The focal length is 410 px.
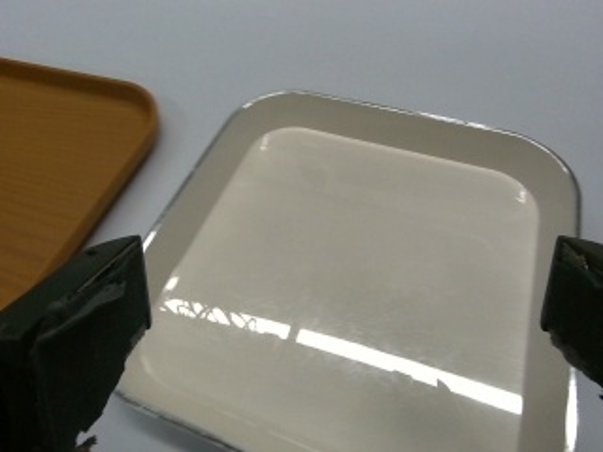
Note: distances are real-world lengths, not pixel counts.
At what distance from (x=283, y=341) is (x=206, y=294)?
0.121 feet

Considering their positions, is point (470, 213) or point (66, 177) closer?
point (470, 213)

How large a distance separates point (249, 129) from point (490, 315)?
134 millimetres

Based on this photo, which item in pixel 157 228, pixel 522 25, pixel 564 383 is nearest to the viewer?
pixel 564 383

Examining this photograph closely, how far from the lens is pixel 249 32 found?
260 mm

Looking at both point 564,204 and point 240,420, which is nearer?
point 240,420

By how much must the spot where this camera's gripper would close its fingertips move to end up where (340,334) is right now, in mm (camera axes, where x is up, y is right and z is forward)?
(-33, 4, 38)

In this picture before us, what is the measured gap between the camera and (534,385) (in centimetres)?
13.4

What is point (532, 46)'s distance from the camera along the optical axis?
9.07 inches

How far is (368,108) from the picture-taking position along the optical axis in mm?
189

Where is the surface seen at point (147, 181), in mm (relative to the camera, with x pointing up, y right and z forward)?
(21, -74, 199)

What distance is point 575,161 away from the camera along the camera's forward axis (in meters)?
0.186

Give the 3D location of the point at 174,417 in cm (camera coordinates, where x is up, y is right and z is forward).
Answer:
(-5.9, -3.9, 12.7)

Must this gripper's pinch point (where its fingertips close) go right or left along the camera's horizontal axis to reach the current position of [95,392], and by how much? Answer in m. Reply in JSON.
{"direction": "left", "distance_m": 0.046}

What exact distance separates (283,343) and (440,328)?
0.188 ft

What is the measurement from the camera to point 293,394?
141 millimetres

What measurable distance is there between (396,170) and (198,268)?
0.098 meters

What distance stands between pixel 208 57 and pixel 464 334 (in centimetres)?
21.0

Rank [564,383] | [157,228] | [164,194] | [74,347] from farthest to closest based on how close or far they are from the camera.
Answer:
[164,194] → [157,228] → [564,383] → [74,347]

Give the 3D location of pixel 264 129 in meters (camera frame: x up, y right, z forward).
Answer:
(0.048, -0.018, 0.204)

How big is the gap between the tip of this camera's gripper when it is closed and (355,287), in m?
0.052

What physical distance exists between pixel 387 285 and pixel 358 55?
145 millimetres

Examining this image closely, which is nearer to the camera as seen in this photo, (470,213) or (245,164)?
(470,213)

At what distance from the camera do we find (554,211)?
0.165m

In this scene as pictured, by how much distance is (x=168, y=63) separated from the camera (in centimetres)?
25.0

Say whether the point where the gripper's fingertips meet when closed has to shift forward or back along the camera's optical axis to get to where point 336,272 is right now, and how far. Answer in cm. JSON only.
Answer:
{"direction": "forward", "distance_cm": 5.2}

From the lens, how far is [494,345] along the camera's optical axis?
0.472ft
